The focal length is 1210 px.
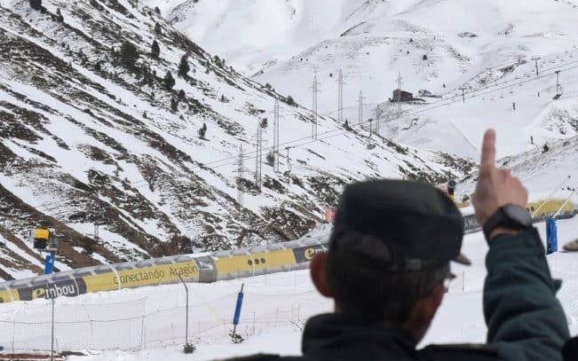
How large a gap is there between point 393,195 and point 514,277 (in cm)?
64

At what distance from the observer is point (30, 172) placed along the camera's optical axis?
8083 centimetres

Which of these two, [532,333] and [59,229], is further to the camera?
[59,229]

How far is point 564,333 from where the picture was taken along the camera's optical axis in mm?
3703

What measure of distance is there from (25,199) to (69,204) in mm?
2782

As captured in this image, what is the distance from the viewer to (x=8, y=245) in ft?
217

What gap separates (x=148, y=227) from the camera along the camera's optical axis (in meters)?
80.2

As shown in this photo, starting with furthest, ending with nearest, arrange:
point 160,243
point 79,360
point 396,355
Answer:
point 160,243, point 79,360, point 396,355

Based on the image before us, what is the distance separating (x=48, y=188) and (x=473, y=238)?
1402 inches

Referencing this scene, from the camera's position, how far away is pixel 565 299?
122ft

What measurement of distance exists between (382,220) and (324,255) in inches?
9.8

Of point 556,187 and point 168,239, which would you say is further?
point 168,239

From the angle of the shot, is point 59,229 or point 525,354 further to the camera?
point 59,229

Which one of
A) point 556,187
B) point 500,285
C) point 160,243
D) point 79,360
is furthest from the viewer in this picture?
point 160,243

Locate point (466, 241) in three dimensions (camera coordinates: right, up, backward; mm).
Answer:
(7876, -2717, -53418)

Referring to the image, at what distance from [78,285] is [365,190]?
42664 millimetres

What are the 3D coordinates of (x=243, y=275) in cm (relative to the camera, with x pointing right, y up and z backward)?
(-186, -392, -5013)

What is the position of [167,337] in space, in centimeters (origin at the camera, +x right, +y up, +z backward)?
(-383, -496, -3842)

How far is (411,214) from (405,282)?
19 cm

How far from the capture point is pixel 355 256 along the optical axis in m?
3.28

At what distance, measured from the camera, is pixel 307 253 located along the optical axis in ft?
171

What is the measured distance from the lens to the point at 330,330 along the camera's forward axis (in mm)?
3206

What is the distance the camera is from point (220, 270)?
4985 cm
